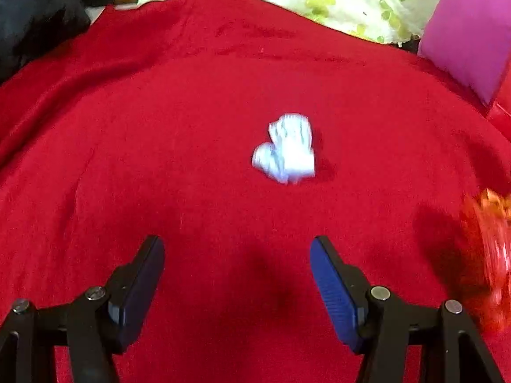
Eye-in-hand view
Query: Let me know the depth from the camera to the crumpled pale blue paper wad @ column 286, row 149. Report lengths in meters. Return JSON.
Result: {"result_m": 0.242}
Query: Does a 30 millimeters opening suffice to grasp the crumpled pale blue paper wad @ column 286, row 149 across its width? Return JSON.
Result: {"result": false}
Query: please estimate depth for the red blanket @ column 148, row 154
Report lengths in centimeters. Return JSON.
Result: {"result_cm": 26.3}
